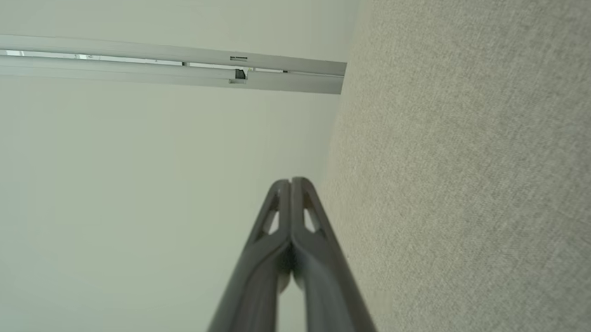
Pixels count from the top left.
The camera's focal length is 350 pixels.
Operator: How far does the camera sit from pixel (x=174, y=266)? Use cm. Use a full sentence.
Robot: Pixel (x=174, y=266) appears at a camera distance of 93.6cm.
Operator: How far does the camera sit from pixel (x=384, y=130)? Use cm. Use a full sentence.
Robot: Pixel (x=384, y=130) appears at a camera distance of 28.7cm.
Operator: How far does the camera sit from pixel (x=401, y=57)? Use cm. Use a full sentence.
Robot: Pixel (x=401, y=57) appears at a camera distance of 26.5cm.
Operator: How far does the camera sit from pixel (x=293, y=1)? Use cm. Use a full sentence.
Robot: Pixel (x=293, y=1) appears at a camera distance of 67.4cm.
Operator: How far does the camera sit from pixel (x=321, y=71)? Use cm. Use a full sentence.
Robot: Pixel (x=321, y=71) appears at a camera distance of 75.5cm.
Operator: How far does the camera sit from pixel (x=149, y=126)? Use cm. Use a full sentence.
Robot: Pixel (x=149, y=126) appears at a camera distance of 72.6cm.
